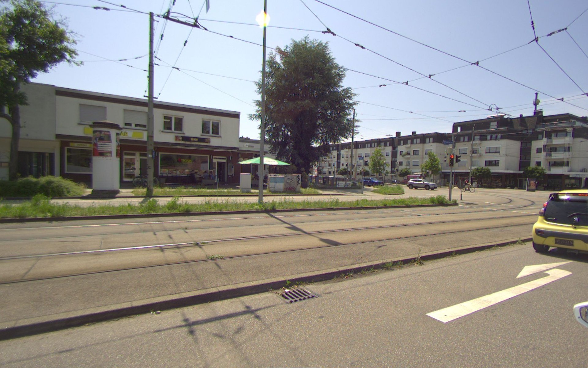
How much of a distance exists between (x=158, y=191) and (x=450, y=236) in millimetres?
17141

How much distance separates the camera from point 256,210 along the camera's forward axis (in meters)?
11.5

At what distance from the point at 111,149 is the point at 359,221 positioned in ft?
51.6

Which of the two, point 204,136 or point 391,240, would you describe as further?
point 204,136

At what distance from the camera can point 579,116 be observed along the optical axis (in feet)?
220

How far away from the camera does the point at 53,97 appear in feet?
71.5

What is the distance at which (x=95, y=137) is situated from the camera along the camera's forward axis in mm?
17568

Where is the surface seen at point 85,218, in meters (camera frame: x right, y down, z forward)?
(-5.96, 0.87, 8.53)

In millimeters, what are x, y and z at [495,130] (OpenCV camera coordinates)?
(43127, -11536, 65309)

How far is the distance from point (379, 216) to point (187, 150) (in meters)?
22.3

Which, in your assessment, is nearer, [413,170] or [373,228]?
[373,228]

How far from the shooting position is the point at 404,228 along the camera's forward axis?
871cm

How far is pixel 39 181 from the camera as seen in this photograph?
15913 mm

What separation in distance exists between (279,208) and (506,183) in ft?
233

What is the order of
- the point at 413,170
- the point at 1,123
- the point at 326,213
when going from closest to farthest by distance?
1. the point at 326,213
2. the point at 1,123
3. the point at 413,170

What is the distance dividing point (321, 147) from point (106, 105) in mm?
27415

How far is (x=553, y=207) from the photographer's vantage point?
22.0 feet

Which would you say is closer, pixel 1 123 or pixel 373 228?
pixel 373 228

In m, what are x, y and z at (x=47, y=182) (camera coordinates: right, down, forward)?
(-13.19, -0.17, 16.01)

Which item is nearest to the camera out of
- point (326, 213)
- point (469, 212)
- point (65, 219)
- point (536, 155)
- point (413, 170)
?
point (65, 219)

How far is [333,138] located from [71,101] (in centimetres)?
2865

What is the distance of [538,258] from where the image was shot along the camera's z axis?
20.3 feet

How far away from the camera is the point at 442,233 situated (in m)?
8.25
